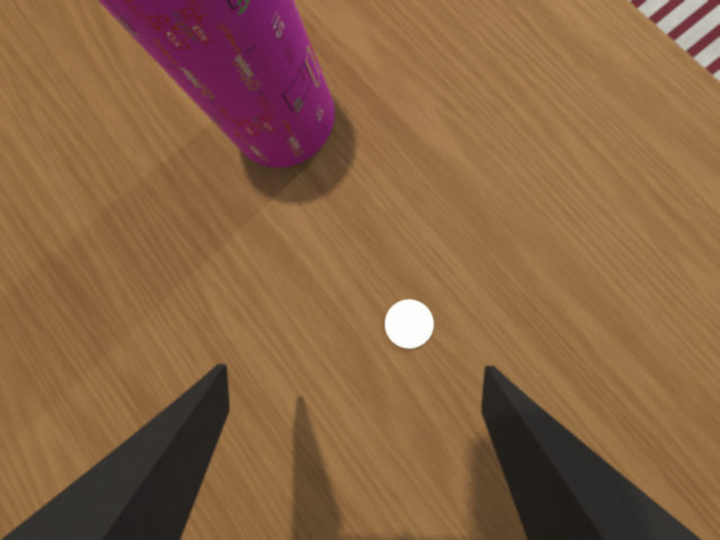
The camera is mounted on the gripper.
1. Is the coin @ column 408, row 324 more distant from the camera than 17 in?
no
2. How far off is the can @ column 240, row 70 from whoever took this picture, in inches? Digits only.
6.5
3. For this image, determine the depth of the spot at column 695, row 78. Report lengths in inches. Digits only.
9.0
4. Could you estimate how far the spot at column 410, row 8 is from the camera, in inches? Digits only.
10.0
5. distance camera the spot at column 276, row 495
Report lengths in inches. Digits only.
8.9
